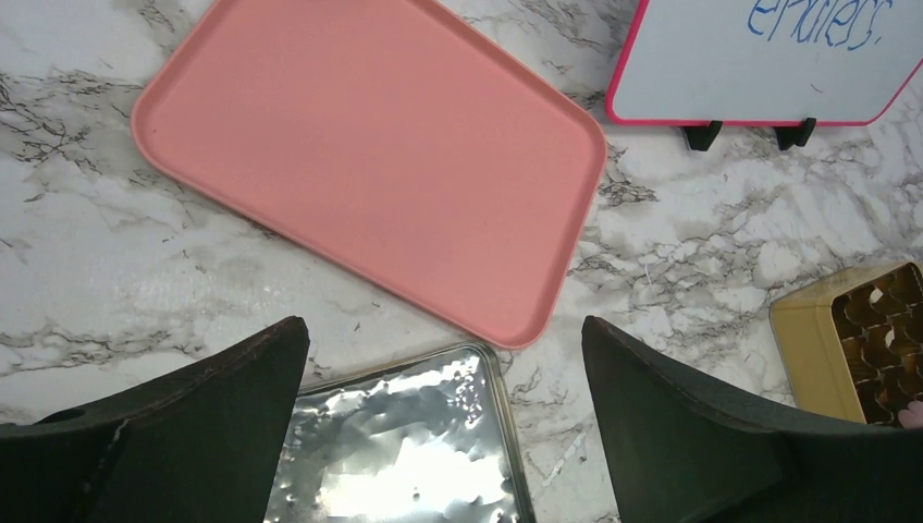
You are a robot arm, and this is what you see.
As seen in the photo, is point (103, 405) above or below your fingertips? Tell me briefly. In the photo, point (103, 405) is below the fingertips.
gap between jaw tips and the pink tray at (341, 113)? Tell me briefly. approx 23.9 cm
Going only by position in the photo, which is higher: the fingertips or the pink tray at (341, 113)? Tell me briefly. The pink tray at (341, 113) is higher in the photo.
